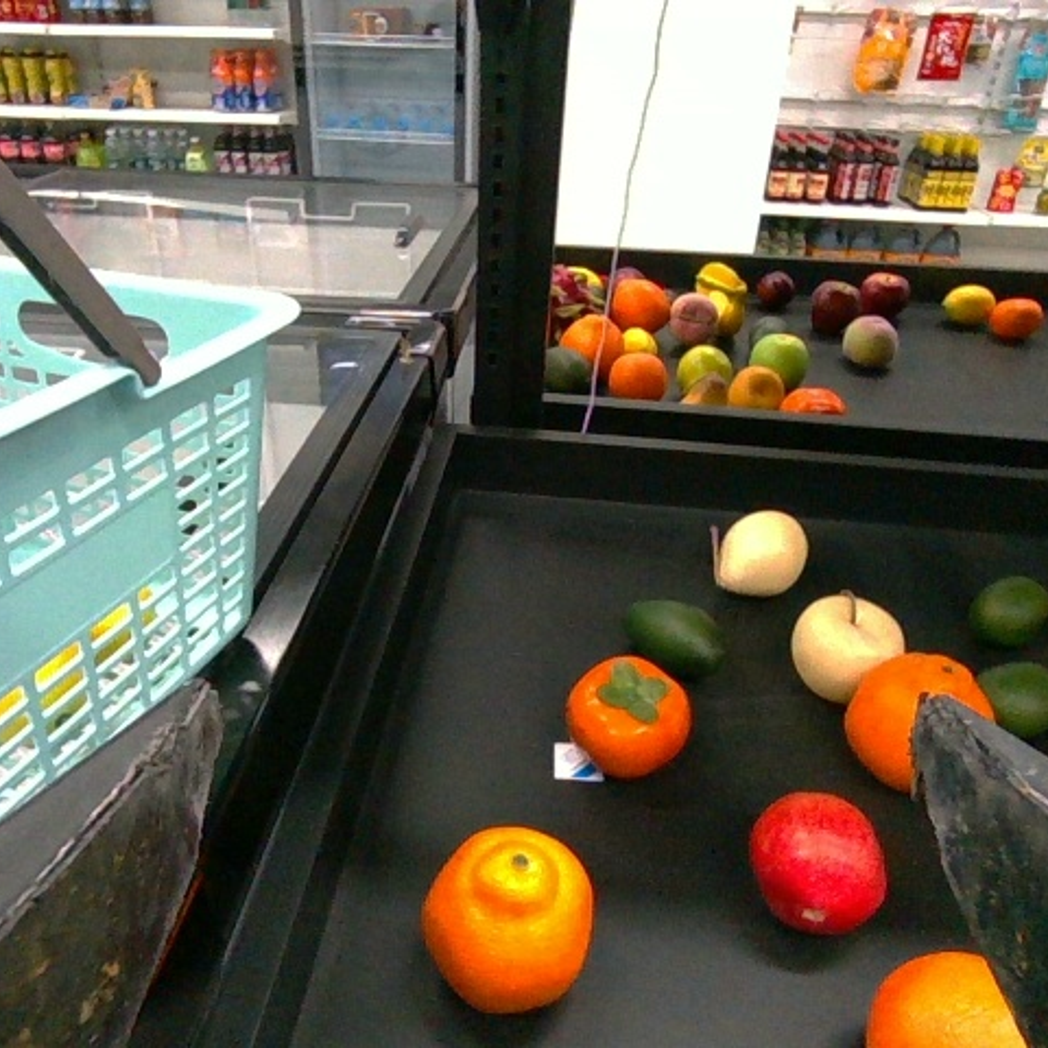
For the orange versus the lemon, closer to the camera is the orange.
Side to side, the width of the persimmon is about 86 millimeters.
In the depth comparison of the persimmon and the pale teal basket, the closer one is the pale teal basket.
